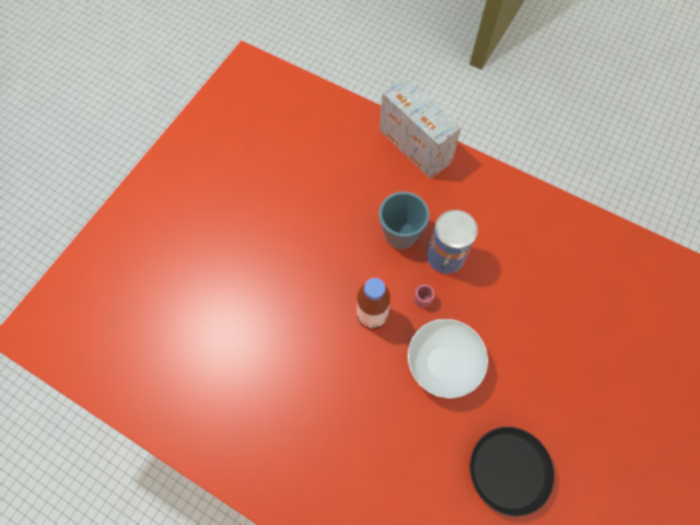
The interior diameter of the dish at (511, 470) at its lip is 4.9 inches.
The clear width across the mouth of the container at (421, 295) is 1.0 inches.
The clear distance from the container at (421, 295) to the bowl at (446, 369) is 1.5 inches.
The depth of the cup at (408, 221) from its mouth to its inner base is 3.1 inches.
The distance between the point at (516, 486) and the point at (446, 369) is 7.9 inches.
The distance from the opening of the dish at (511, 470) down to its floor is 0.7 inches.
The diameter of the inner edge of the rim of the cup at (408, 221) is 2.9 inches.
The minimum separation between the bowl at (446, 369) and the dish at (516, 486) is 2.6 inches.
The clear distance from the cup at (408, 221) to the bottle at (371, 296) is 3.7 inches.
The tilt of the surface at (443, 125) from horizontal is 0°.
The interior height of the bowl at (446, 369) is 1.7 inches.
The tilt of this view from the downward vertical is 22°.
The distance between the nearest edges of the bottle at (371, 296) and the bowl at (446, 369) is 2.2 inches.
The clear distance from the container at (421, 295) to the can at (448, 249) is 1.6 inches.
